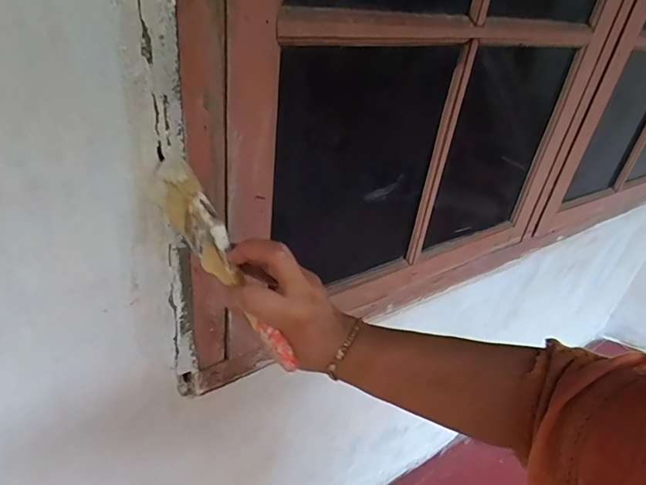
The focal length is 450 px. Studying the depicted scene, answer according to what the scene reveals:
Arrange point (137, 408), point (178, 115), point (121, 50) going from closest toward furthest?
1. point (121, 50)
2. point (178, 115)
3. point (137, 408)

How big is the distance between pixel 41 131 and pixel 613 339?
7.175 ft

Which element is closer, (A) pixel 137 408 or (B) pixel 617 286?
(A) pixel 137 408

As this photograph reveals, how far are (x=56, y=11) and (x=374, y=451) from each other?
1.10 m

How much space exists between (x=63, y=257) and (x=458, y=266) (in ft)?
2.08

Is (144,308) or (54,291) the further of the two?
(144,308)

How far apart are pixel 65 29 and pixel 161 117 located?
8.7 centimetres

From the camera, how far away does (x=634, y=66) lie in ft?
3.00

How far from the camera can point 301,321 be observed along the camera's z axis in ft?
1.23

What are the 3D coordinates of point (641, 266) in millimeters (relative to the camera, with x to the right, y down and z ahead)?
(1193, 88, 1594)

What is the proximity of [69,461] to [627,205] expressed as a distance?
1467 millimetres

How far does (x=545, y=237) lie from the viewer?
0.98 m

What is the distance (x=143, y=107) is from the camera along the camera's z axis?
38.4cm

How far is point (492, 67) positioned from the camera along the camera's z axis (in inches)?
23.02

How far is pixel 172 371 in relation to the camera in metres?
0.57

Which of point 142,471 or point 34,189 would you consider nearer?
point 34,189

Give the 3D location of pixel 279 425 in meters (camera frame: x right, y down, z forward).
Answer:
(-0.074, 0.321, 0.806)

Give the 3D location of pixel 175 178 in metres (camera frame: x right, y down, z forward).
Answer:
(-0.123, -0.054, 0.396)

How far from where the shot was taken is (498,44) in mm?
576

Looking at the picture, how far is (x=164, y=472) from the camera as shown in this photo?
67.0 centimetres

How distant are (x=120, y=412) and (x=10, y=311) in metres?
0.21

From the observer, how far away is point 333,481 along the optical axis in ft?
3.55

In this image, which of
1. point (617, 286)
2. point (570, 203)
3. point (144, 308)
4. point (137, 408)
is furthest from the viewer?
point (617, 286)
